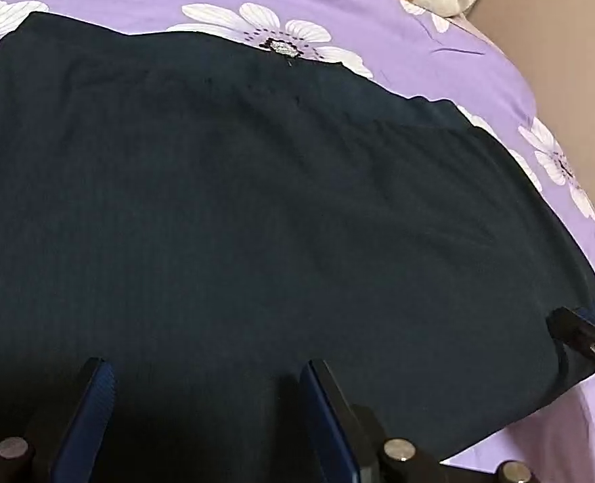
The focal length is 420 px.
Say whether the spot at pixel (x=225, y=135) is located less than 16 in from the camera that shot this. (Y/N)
Y
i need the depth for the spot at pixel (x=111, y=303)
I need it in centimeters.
13.7 cm or so.
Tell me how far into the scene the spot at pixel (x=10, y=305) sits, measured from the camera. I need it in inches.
The camera is 4.7 in from the spot at pixel (x=10, y=305).
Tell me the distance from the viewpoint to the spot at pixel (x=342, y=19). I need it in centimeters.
Maybe 53.2 cm.
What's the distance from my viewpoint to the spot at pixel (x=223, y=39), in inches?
The camera is 11.2 in from the spot at pixel (x=223, y=39).
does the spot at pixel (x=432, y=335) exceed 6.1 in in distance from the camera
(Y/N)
Y
